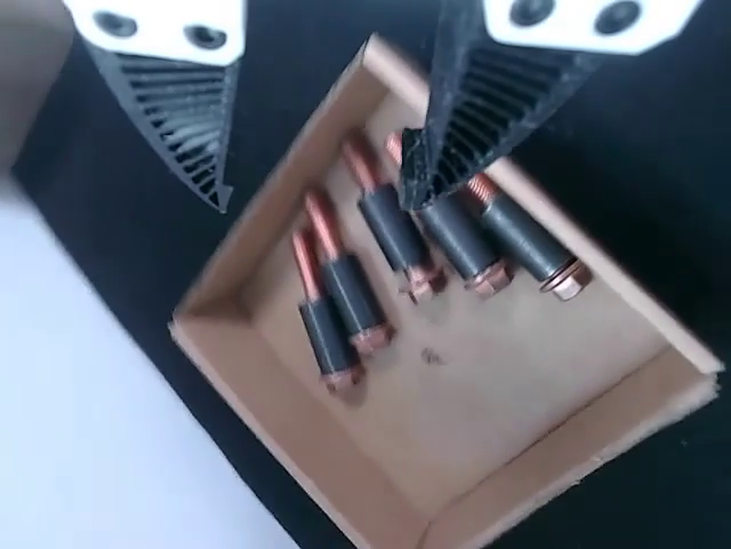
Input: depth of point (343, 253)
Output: Around 25.2cm.
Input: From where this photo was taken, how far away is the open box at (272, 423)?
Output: Around 25.1cm.
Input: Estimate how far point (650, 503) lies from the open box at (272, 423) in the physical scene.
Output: Around 17.2cm.
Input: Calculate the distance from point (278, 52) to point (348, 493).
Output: Around 21.4cm.
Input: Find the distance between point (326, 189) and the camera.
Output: Around 25.3cm.
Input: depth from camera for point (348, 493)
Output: Around 24.9cm.
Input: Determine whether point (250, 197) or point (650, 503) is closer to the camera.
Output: Point (650, 503).
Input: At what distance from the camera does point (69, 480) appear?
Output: Around 24.6cm.
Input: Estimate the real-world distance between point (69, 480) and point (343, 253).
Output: Around 16.9cm.
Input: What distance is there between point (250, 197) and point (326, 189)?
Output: Around 4.6cm.
